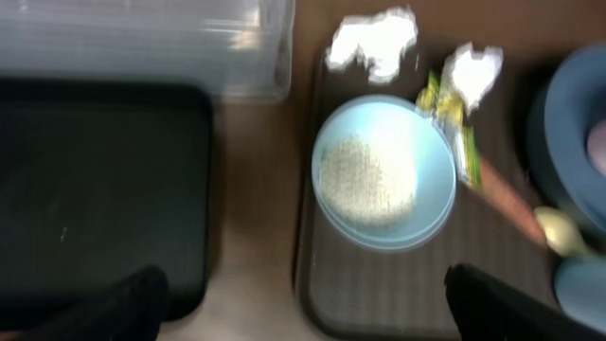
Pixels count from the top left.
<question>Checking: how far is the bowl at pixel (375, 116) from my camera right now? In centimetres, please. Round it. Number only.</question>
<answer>27</answer>
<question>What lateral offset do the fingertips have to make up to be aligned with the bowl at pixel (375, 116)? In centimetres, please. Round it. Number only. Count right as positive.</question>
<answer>6</answer>
